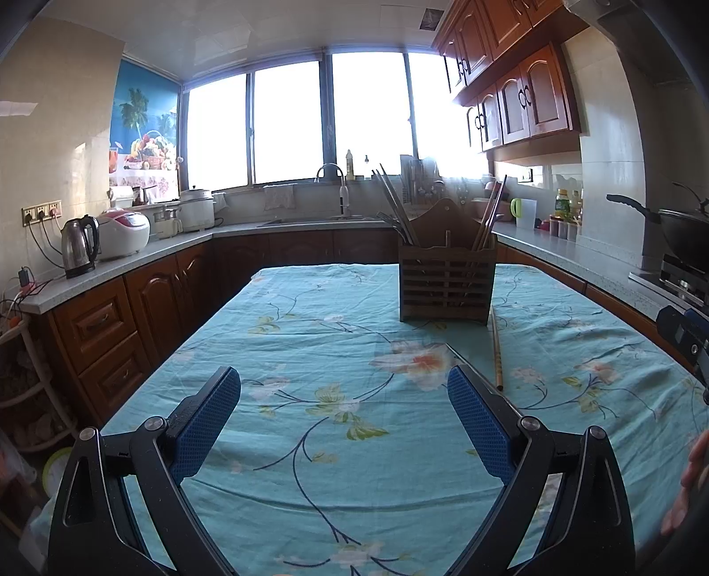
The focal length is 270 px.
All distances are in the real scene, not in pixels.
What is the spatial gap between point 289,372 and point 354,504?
17.4cm

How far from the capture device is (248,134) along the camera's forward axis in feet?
6.192

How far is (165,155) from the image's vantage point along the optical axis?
170.8 cm

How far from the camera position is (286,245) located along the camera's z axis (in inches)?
56.28

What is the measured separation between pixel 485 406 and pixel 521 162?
6.458 ft

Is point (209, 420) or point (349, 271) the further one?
point (349, 271)

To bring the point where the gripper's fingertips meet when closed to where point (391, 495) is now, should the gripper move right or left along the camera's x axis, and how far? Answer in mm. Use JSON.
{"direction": "right", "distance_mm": 35}

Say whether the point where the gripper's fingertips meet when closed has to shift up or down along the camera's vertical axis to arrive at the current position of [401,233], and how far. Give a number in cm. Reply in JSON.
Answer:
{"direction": "up", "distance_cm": 11.4}

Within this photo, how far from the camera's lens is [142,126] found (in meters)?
1.344

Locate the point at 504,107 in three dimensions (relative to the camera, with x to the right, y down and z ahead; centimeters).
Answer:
(88.8, -100.0, 103.7)

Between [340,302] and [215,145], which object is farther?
[215,145]

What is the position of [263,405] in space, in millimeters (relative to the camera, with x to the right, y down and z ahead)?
(-75, 110, 241)

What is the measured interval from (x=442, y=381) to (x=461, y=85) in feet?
6.112

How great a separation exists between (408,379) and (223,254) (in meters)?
1.445

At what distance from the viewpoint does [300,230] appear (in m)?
1.398

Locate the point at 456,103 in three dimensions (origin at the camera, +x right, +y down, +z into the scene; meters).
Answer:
(0.845, -1.376, 1.526)

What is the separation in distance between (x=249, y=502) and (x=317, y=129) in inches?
88.17

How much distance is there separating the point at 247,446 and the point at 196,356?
176mm

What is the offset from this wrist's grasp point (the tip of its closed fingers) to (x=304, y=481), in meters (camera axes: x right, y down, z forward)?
(-0.026, 0.102, 0.029)

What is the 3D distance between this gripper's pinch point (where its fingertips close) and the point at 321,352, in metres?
0.206

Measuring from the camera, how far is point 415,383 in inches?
10.40

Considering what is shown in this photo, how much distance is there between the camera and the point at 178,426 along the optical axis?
0.210 feet

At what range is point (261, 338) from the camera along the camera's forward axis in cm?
36.5

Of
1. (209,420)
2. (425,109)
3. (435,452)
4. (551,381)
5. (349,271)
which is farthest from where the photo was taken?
(425,109)

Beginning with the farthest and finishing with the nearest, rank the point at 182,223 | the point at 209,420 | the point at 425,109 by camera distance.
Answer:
the point at 425,109
the point at 182,223
the point at 209,420

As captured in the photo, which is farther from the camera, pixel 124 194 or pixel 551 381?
pixel 124 194

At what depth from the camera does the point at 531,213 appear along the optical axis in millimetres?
1124
